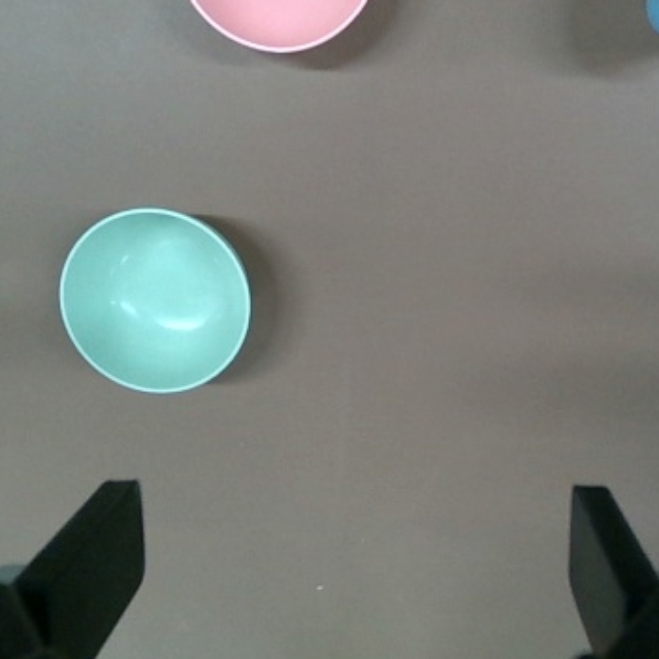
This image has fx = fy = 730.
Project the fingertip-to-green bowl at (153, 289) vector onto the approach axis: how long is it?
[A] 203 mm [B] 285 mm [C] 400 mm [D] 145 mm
C
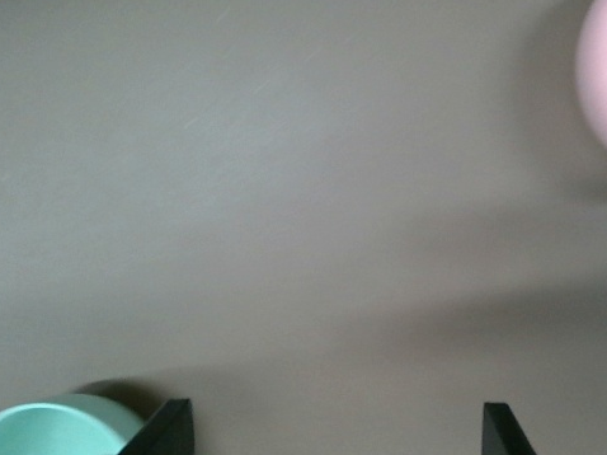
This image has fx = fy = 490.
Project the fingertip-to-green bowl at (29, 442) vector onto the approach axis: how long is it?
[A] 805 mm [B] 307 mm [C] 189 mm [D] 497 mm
C
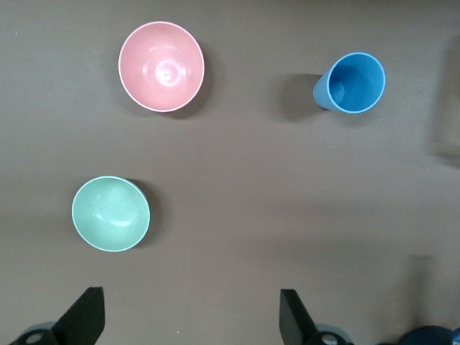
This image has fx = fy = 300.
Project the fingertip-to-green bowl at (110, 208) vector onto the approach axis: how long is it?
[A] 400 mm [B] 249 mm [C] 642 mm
A
